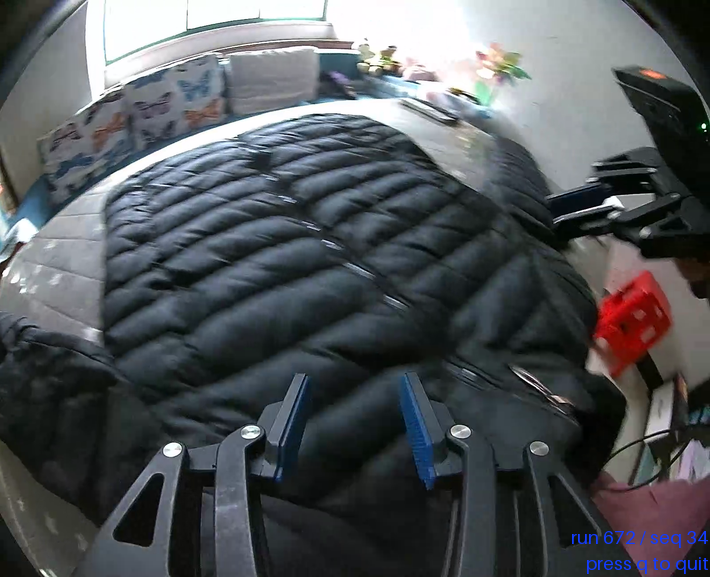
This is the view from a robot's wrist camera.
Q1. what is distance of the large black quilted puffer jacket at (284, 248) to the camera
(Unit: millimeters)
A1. 229 mm

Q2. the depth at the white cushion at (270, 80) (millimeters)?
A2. 1375 mm

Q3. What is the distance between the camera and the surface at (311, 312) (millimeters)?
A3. 199 mm

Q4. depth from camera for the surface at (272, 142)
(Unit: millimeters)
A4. 347 mm

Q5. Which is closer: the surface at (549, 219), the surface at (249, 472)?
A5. the surface at (249, 472)

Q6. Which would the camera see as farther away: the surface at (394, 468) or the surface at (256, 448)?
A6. the surface at (394, 468)

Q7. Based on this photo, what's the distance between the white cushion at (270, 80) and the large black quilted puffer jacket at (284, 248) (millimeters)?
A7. 1972 mm

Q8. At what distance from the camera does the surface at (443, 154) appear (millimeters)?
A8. 440 mm

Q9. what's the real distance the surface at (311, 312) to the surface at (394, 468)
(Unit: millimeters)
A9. 125 mm

